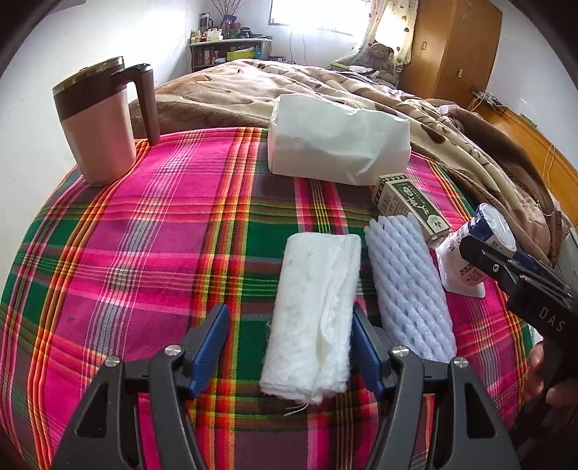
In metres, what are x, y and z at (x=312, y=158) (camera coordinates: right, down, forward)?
(0.021, -0.073, 0.167)

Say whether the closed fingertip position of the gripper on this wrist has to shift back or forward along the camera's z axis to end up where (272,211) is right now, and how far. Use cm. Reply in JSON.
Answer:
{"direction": "forward", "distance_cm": 3.7}

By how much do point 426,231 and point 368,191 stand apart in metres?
0.078

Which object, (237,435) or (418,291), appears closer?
(237,435)

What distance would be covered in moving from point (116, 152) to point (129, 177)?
1.30 inches

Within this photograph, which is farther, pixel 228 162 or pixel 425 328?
pixel 228 162

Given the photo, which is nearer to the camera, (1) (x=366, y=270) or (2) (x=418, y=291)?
(2) (x=418, y=291)

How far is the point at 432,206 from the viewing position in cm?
14.7

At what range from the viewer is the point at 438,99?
1.167m

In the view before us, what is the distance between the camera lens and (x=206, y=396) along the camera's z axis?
0.295 ft

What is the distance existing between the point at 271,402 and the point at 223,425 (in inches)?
1.10

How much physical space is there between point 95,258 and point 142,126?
34.7 cm

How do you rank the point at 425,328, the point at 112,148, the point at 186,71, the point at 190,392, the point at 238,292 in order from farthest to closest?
the point at 186,71 → the point at 112,148 → the point at 238,292 → the point at 425,328 → the point at 190,392

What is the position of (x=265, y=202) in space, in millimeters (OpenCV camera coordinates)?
(-16, -38, 173)

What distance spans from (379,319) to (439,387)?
6.4 centimetres

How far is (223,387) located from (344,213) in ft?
0.493

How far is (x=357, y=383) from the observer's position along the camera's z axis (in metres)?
0.101

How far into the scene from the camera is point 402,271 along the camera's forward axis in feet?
0.368

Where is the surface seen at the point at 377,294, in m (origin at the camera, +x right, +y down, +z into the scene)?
(0.053, 0.025, 0.120)

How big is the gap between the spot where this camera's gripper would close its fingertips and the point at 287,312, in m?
0.027

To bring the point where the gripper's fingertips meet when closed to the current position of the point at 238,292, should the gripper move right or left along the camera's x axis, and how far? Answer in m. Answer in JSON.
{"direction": "left", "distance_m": 0.028}

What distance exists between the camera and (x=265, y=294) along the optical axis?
128 millimetres

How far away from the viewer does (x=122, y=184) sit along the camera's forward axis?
174 millimetres

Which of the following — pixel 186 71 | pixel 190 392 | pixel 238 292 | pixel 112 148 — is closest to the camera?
pixel 190 392

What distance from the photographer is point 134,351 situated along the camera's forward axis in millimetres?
95

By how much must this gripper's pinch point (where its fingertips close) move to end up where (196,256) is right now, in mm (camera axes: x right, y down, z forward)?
(-58, -31, 6)

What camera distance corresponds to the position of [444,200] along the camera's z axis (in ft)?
0.709
